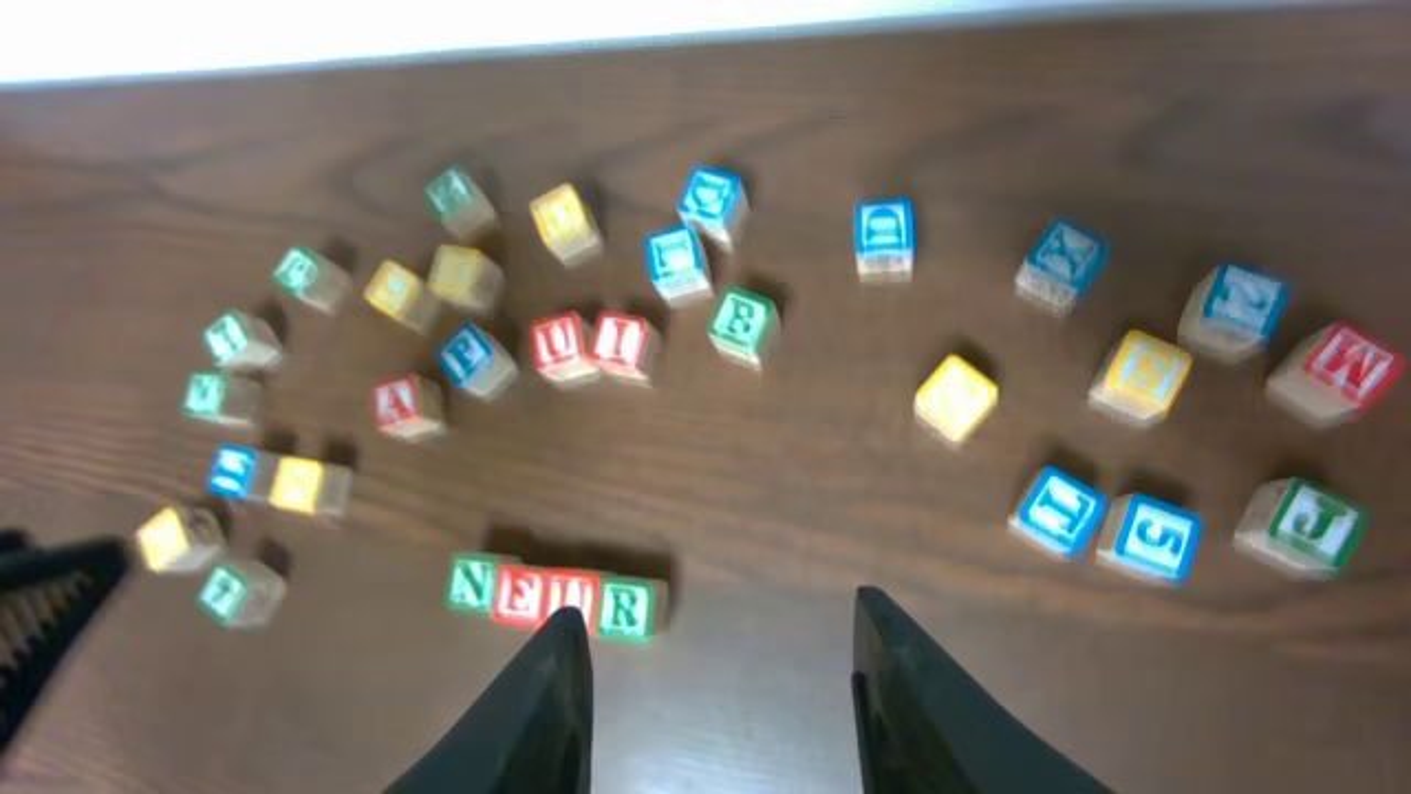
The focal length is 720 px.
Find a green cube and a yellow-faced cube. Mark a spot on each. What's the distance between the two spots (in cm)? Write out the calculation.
Green cube: at (746, 318), depth ≈ 39.3 cm
Yellow-faced cube: at (957, 395), depth ≈ 35.7 cm
Offset across the image ≈ 11.1 cm
Depth offset = 39.3 − 35.7 = 3.6 cm
Distance = √(offset across the image² + depth offset²) = √(11.1² + 3.6²) = 11.7 cm
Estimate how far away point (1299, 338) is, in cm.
35.2
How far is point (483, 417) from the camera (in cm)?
45.3
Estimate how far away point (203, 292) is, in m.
0.53
